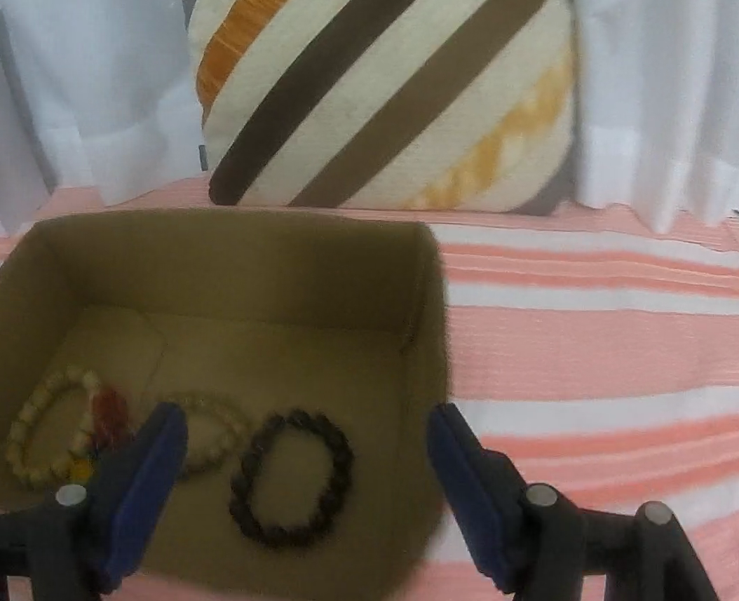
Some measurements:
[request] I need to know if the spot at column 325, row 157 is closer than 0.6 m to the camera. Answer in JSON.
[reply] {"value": true}
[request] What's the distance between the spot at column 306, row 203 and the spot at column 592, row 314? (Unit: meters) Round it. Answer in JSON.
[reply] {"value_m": 0.29}
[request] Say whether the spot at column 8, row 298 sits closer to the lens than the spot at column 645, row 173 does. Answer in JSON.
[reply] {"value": true}
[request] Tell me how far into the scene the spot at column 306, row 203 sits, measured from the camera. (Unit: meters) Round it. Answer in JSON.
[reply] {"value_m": 0.42}
